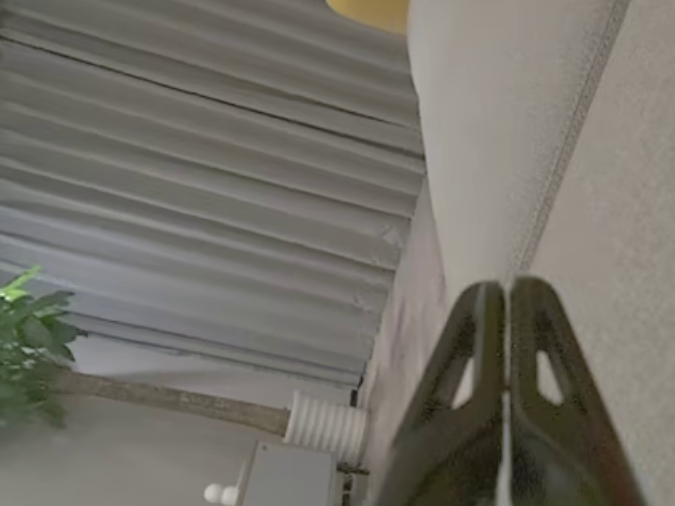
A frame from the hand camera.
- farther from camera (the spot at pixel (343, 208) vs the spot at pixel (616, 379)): The spot at pixel (343, 208)
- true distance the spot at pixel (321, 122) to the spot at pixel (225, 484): 5.5 ft
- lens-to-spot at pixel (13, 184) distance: 13.4 ft
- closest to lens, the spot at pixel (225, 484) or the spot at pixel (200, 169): The spot at pixel (225, 484)
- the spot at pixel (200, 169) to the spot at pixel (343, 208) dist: 2.3 ft
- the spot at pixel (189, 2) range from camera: 12.1 ft
